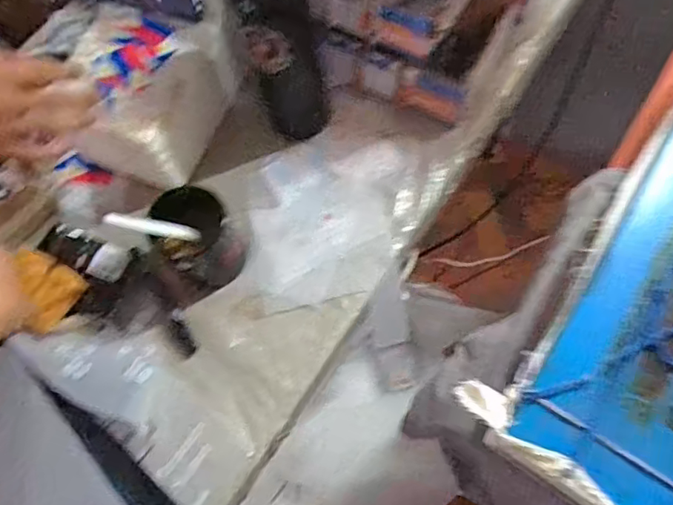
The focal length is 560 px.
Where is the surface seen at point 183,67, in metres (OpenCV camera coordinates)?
(-0.176, -0.214, 0.656)

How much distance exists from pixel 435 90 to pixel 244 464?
18.65 inches

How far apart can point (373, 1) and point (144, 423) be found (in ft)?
1.724

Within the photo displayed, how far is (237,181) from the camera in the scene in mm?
698

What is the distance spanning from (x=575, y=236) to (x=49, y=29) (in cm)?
78.1

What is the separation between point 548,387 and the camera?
0.357m

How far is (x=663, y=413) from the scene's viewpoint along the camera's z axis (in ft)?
1.131

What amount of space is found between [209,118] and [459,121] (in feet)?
1.047

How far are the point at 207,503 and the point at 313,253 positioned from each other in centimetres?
28.0

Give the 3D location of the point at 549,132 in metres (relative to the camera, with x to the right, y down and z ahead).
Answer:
(0.441, -0.249, 1.116)

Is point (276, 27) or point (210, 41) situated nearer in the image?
point (276, 27)

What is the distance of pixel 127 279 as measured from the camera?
0.655 meters

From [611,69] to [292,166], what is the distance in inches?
27.05

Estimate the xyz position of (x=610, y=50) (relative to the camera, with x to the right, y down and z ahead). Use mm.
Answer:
(511, -376, 992)

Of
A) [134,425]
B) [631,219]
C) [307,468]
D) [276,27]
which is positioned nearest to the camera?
[631,219]

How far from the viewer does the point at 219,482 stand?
57.5 cm

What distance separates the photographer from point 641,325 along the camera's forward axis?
14.36 inches

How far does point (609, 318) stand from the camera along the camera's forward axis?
0.374m

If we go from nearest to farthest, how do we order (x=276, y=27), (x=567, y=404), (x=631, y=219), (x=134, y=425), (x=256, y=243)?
(x=567, y=404) < (x=631, y=219) < (x=276, y=27) < (x=134, y=425) < (x=256, y=243)

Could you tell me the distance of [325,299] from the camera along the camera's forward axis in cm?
63.7

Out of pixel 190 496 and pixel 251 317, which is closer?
pixel 190 496

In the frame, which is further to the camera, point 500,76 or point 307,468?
point 307,468

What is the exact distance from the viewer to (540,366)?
367 mm
